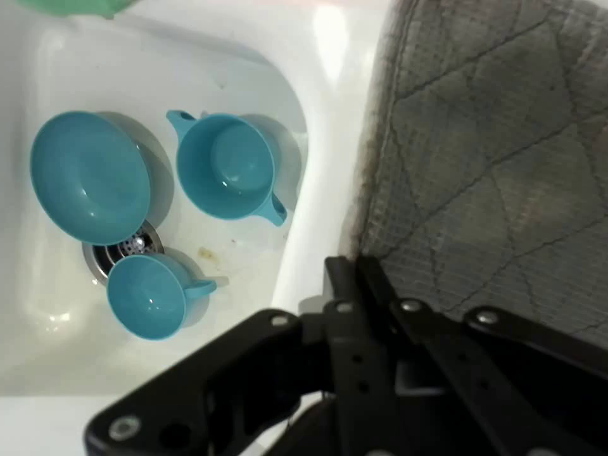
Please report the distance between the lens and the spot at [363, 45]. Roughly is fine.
~239mm

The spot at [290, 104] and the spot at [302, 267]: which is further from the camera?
The spot at [290, 104]

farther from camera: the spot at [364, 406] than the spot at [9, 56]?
No

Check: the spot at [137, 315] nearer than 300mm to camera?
No

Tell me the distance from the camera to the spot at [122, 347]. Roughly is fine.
~554mm

